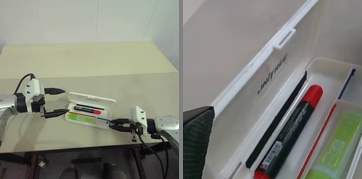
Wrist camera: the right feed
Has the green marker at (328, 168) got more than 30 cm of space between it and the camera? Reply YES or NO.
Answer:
NO.
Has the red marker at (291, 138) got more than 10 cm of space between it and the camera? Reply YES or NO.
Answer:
YES.
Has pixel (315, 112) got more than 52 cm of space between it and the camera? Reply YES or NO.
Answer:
NO.
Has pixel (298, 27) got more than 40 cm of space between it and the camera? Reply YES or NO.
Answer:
NO.
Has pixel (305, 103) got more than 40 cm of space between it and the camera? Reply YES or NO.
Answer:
NO.
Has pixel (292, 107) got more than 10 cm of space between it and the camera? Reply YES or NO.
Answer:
YES.
